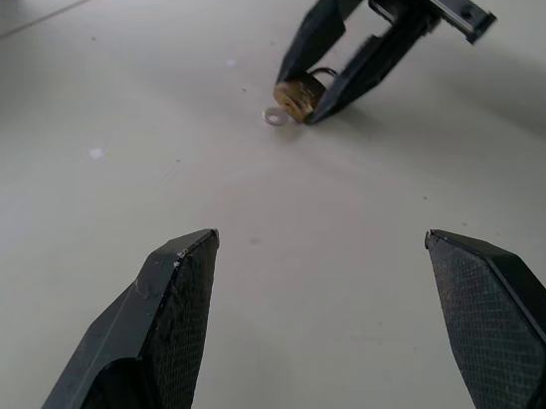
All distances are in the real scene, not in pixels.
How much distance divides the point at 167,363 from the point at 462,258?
2.47 inches

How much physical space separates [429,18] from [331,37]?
0.052 metres

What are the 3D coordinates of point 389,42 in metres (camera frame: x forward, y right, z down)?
(0.196, 0.058, -0.081)

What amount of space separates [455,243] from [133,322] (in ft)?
0.225

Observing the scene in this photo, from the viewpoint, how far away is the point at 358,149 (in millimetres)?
210

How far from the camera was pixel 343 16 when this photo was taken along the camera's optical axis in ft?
0.716

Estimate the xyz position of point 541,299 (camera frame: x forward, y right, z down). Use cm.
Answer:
(6.5, 4.6, 1.6)

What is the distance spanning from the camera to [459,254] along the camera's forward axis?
0.084m

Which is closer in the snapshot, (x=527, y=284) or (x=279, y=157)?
(x=527, y=284)

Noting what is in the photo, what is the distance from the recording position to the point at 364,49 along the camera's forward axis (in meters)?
0.198

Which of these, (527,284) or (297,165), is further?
(297,165)

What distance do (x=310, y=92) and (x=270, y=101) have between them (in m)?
0.025

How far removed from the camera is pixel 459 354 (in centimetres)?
8.2

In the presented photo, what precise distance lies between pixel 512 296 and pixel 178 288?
5.9cm

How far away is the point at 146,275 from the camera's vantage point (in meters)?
0.072

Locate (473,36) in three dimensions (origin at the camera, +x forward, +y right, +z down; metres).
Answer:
(0.176, 0.091, -0.077)

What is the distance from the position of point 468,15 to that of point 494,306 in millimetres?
157

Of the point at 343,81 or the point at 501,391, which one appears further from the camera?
the point at 343,81

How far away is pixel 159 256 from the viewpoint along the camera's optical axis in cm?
7.7

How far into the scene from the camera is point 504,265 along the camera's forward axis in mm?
72

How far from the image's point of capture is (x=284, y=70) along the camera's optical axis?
21.7 cm
